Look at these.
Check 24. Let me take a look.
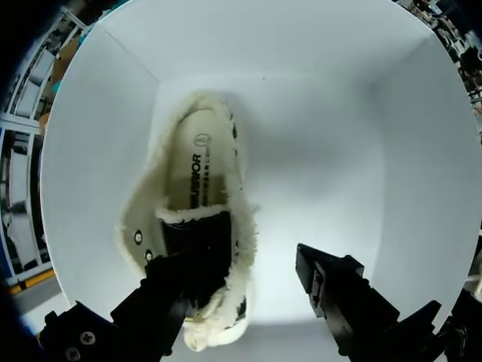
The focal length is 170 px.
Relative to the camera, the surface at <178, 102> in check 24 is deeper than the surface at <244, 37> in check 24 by 5.8 centimetres.
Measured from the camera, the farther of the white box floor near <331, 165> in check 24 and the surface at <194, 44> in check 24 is the white box floor near <331, 165> in check 24.
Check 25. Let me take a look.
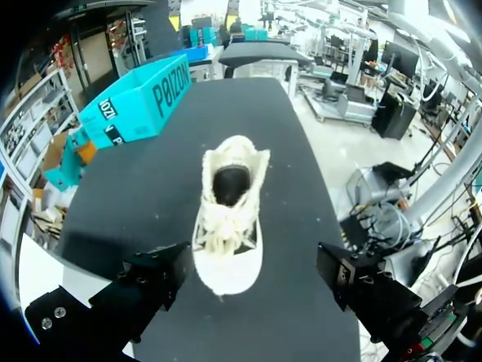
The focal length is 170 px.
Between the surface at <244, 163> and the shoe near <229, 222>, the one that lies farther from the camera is the surface at <244, 163>.
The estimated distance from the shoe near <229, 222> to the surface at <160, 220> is 16.4 centimetres.
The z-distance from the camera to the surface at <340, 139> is 149.2 centimetres.
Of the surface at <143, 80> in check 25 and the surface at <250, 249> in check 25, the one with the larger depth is the surface at <143, 80> in check 25.
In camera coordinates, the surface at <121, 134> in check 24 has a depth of 14.4 centimetres.
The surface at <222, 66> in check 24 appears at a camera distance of 16.7 centimetres.
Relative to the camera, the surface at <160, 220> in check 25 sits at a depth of 28.1 centimetres.
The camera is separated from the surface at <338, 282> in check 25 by 6.5 centimetres.
